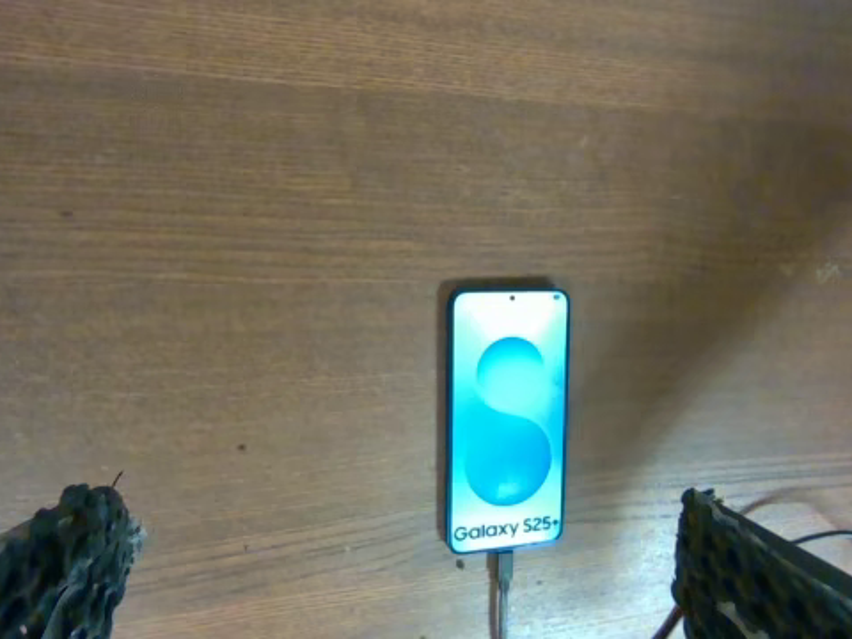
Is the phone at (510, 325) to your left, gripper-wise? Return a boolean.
False
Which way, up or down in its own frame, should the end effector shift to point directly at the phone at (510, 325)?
Down
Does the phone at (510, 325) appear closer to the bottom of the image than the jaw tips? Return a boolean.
False
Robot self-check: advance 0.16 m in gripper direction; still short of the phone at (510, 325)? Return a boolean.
True
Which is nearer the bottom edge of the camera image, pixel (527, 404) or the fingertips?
The fingertips
